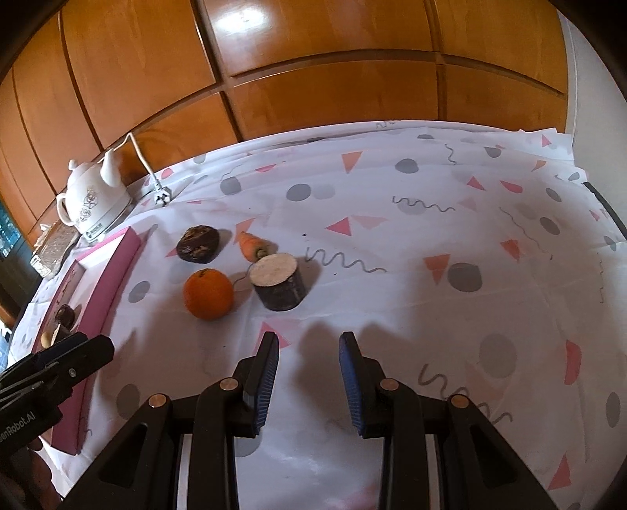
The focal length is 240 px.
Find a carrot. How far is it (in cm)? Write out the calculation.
Position in the image: (253, 248)
Endpoints: (241, 252), (261, 238)
Span in the image = sqrt((261 - 241)^2 + (252 - 238)^2) = 24 px
True span ≈ 2.2 cm
Distance from the camera = focal length * true span / span in the image = 240 * 2.2 / 24 = 22.0 cm
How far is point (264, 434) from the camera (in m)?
0.113
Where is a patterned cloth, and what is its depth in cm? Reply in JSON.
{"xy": [469, 259], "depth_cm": 16.5}
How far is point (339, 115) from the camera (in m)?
0.359
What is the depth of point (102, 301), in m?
0.197
